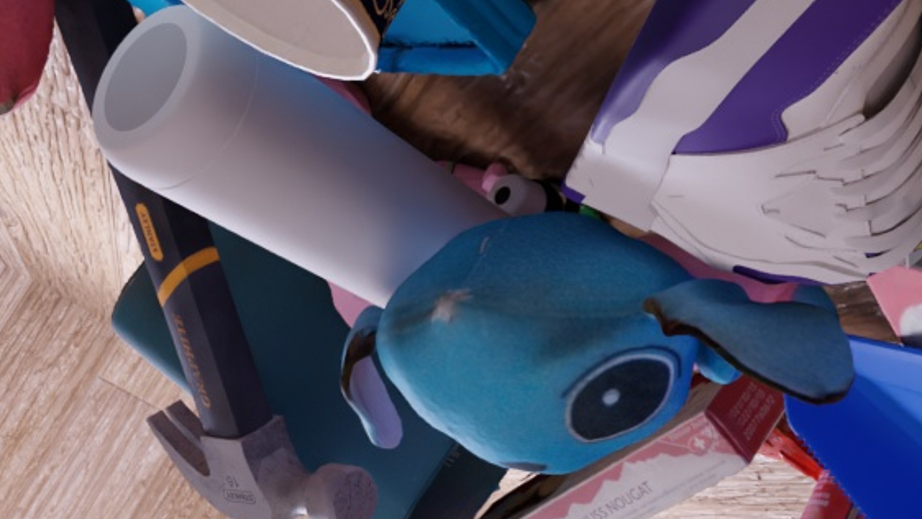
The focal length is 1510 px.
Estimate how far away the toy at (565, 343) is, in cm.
58.7
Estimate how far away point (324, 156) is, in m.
0.595
